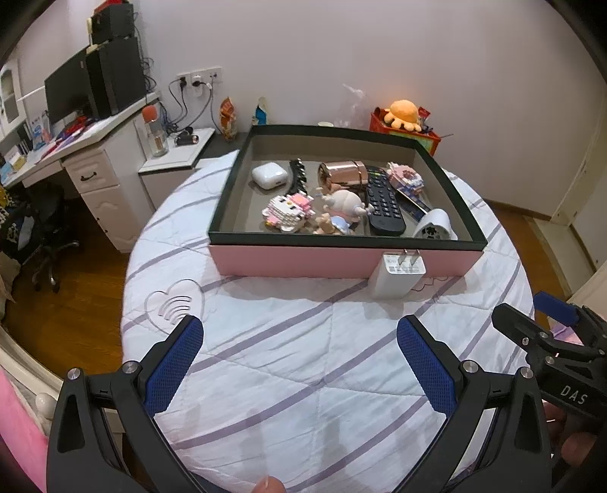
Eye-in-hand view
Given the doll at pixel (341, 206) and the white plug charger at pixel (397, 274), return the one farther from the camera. The doll.
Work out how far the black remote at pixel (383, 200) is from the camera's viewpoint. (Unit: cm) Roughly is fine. The black remote at pixel (383, 200) sits about 27 cm away.
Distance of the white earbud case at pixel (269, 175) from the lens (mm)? 293 mm.
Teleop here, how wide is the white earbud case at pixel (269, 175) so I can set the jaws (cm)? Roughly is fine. 4 cm wide.
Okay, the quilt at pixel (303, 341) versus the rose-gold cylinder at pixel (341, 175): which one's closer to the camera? The quilt is nearer the lens.
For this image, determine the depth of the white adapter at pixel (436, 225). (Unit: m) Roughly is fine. 0.20 m, roughly.
